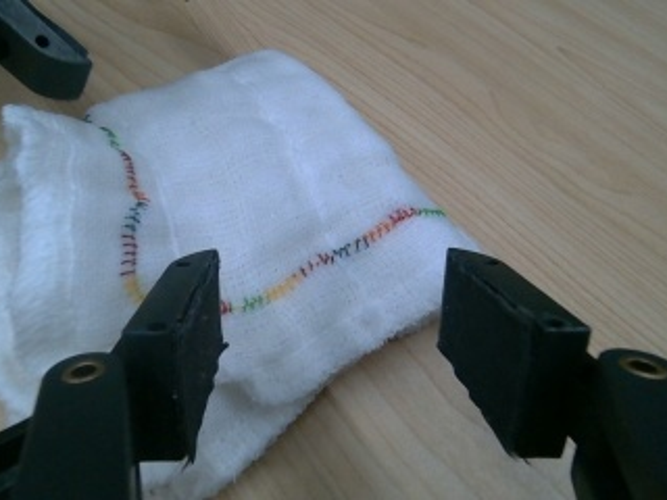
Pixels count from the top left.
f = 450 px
> How far away does the spot at (228, 244) sit from the point where this was shot? Answer in mm. Use a full sentence.
The spot at (228, 244) sits 132 millimeters from the camera.
> How far apart are the spot at (215, 153) and the spot at (590, 444) in real space, point to point? Answer in mm. Use a full sentence.
The Euclidean distance from the spot at (215, 153) to the spot at (590, 444) measures 122 millimeters.
> Estimate the camera's range to the spot at (651, 317). Answer in mm. Use a full sentence.
The estimated depth of the spot at (651, 317) from the camera is 170 millimeters.
> How far away from the viewer does the spot at (590, 444) sit? Answer in mm. Use a full sentence.
The distance between the lens and the spot at (590, 444) is 69 millimeters.
> distance camera the spot at (524, 223)
Answer in mm. Use a full sentence.
The distance between the lens and the spot at (524, 223) is 186 millimeters.
> What distance is the spot at (415, 161) from the camera at? Answer in mm. Use a full sentence.
From where the picture was taken, the spot at (415, 161) is about 197 millimeters away.
